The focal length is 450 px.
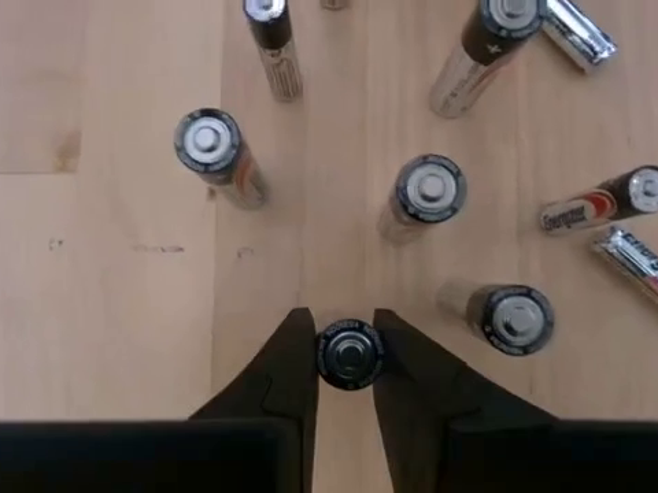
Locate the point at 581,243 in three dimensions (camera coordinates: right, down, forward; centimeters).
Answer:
(7.8, -0.1, 13.9)

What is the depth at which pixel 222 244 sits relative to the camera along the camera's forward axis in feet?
0.462

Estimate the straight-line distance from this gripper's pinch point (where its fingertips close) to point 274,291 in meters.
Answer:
0.038

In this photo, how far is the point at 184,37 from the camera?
0.480 feet

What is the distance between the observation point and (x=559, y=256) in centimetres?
13.8

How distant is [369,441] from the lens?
0.135 metres

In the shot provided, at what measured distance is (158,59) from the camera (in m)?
0.146

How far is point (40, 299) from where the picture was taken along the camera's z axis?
0.140 m

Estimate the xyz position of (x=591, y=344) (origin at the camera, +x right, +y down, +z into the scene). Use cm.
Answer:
(7.9, 3.0, 13.6)

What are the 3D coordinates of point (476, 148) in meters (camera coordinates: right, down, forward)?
(0.046, -0.031, 0.142)

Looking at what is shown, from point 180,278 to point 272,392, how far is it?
0.284 ft

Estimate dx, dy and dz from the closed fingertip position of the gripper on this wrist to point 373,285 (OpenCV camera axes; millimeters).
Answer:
(8, -8, 29)

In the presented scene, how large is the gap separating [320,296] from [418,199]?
2.28 inches

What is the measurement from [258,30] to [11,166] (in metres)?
0.100

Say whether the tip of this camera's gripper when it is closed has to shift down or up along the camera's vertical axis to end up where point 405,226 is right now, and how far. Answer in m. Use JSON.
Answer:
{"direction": "up", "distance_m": 0.025}

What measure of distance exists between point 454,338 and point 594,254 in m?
0.050

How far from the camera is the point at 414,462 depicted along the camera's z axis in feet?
0.238

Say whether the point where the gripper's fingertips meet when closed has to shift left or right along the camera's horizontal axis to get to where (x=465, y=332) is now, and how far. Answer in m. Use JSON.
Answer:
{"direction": "right", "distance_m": 0.036}

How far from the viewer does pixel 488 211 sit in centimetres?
14.0

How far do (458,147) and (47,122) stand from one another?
136 mm

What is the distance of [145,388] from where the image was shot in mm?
138

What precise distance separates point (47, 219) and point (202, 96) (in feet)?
0.215
